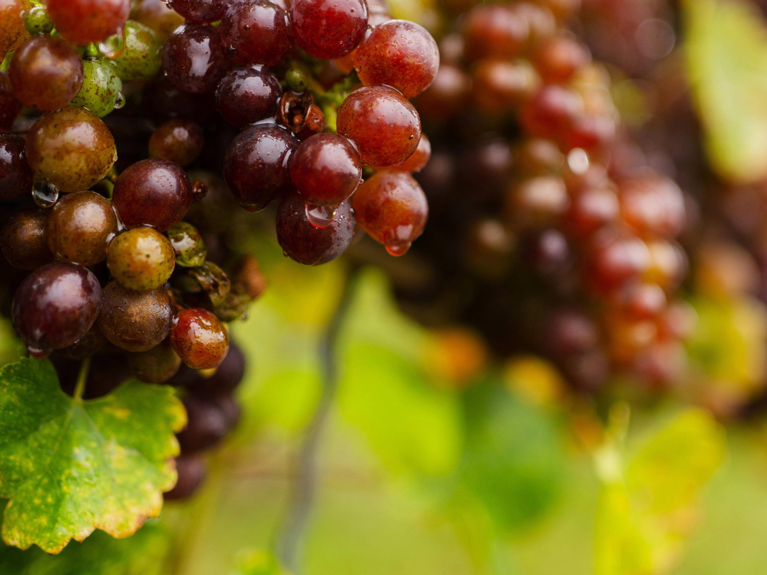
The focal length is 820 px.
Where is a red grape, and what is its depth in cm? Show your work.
Position in the image: (54, 307)
Opposite edges: (26, 343), (86, 269)
Size in pixels = √((86 - 26)² + (343 - 269)²) = 95 px
Real size ≈ 1.5 cm
Distance from the camera = focal length × real size / size in pixels = 820 × 1.5 / 95 = 12.9 cm
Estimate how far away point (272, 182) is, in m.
0.141
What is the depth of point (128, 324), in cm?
13.8
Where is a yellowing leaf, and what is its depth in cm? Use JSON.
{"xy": [72, 455], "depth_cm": 15.7}
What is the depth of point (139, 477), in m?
0.160
